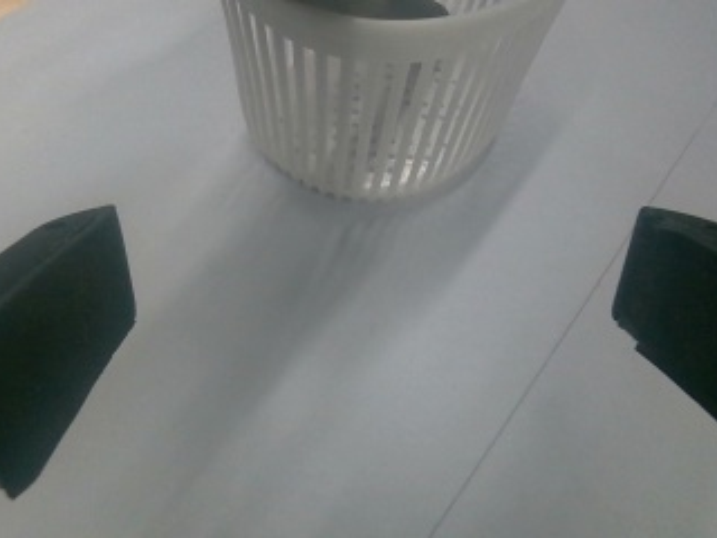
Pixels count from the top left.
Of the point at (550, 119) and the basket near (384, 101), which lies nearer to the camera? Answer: basket near (384, 101)
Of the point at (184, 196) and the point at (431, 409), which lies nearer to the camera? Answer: point at (431, 409)
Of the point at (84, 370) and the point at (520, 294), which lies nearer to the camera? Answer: point at (84, 370)
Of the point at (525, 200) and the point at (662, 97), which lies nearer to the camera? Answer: point at (525, 200)
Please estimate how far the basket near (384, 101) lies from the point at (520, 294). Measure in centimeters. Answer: 9.6
